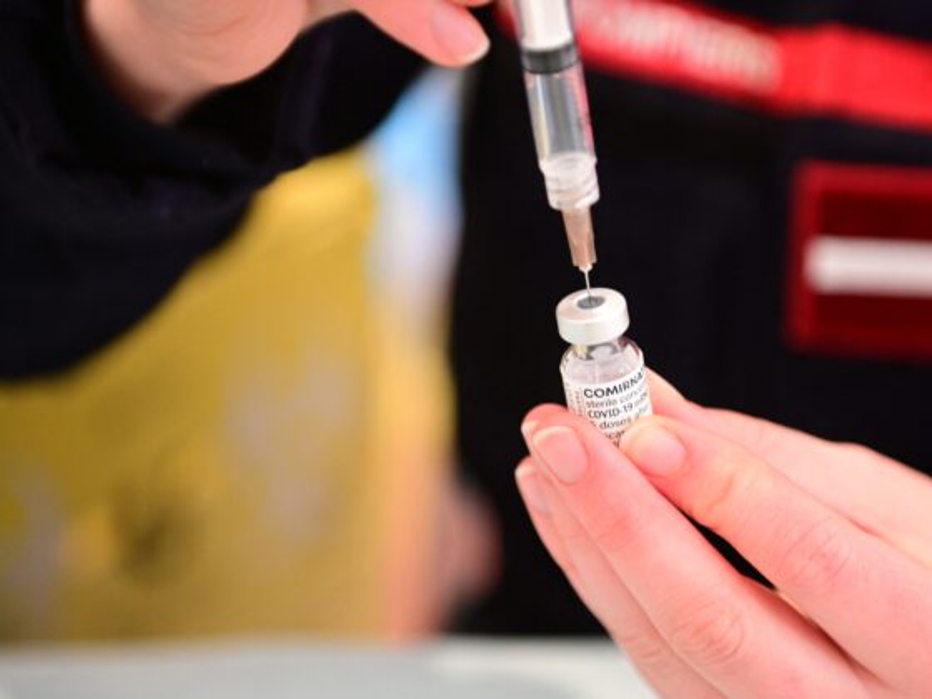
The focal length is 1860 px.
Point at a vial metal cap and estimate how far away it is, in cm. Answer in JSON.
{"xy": [593, 317], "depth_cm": 34.9}
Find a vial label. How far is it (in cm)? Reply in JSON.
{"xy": [611, 401], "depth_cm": 35.3}
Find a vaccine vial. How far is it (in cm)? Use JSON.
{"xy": [601, 361], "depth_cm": 35.7}
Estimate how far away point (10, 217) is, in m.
0.46
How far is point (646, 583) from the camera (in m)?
0.35
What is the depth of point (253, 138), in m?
0.42
